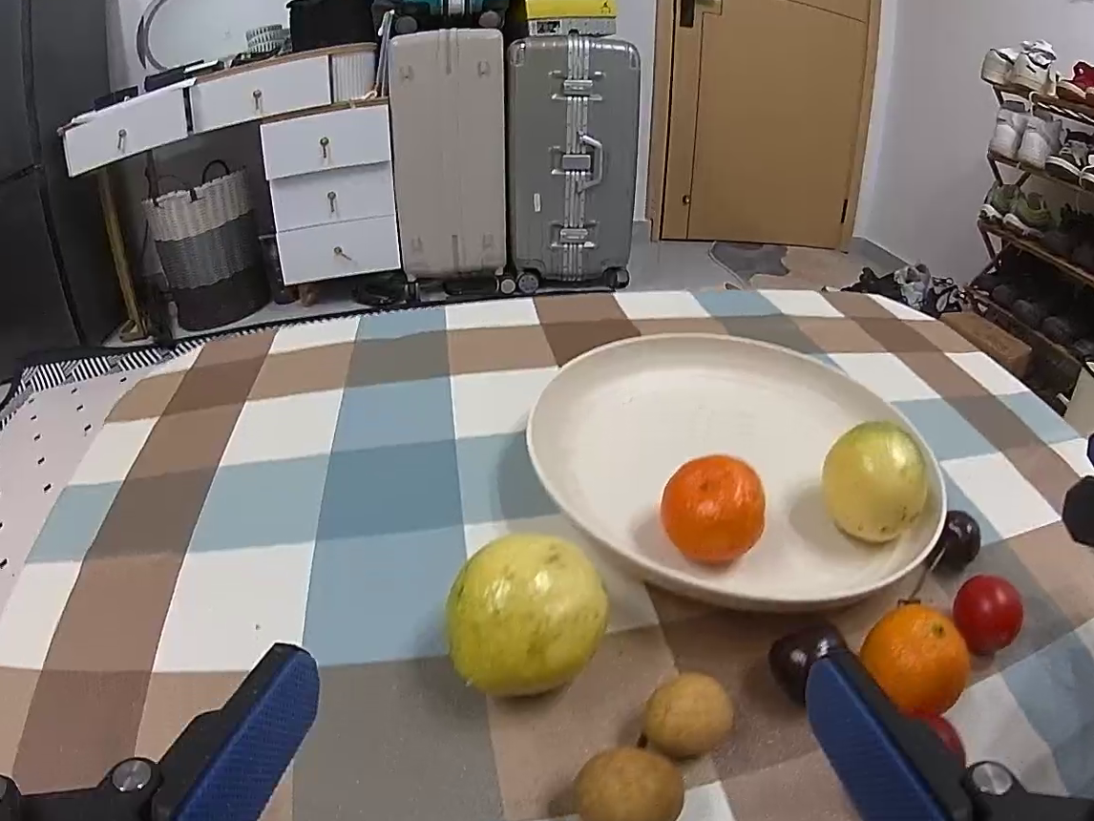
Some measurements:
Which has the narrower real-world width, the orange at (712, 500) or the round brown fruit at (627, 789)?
the round brown fruit
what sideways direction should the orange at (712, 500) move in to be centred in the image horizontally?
left
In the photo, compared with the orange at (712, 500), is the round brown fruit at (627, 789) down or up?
down
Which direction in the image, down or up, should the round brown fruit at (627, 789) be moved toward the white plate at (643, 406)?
up
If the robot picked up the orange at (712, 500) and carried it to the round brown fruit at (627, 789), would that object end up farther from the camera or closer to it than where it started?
closer
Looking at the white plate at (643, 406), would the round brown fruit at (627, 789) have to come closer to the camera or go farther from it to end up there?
farther
